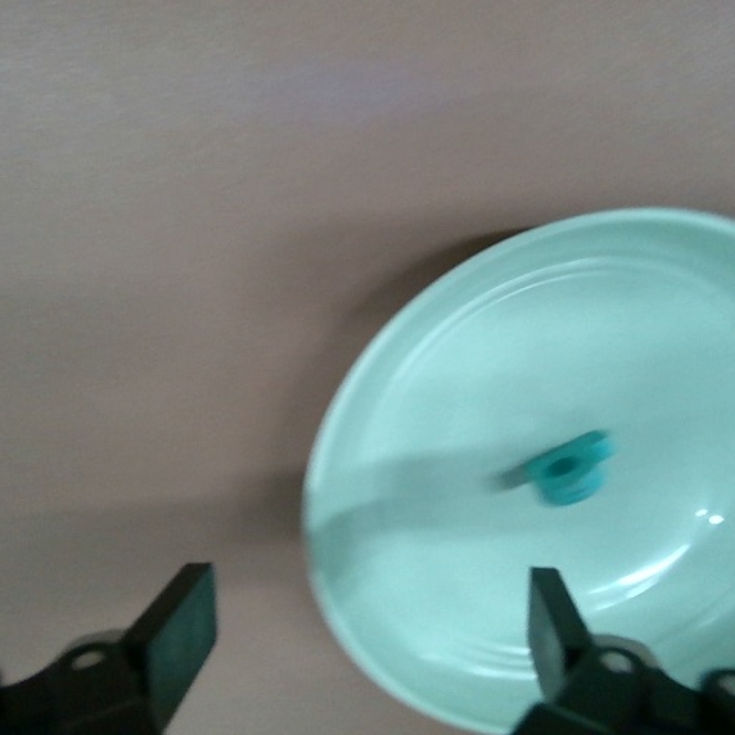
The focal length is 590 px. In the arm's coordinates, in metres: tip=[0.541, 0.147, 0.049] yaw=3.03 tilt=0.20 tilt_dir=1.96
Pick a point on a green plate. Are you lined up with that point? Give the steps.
Green plate: pixel (672, 329)
Going straight down, the gripper lands at: (371, 507)
Offset right in the picture ~ 0.105 m
Offset up in the picture ~ 0.058 m
Picture right, in the arm's axes = (cos(yaw), sin(yaw)) = (cos(3.03), sin(3.03)) = (-0.994, 0.111)
Picture up, in the arm's axes = (-sin(yaw), cos(yaw)) = (-0.111, -0.994)
Move = offset right * picture right + offset up * picture up = 0.105 * (-0.994, 0.111) + 0.058 * (-0.111, -0.994) = (-0.111, -0.046) m
Goal = tip + move = (0.541, 0.147) + (-0.111, -0.046) = (0.430, 0.101) m
Length of the move = sqrt((-0.111)**2 + (-0.046)**2) = 0.120 m
Lined up (within 0.02 m)? 0.120 >= 0.02, so no
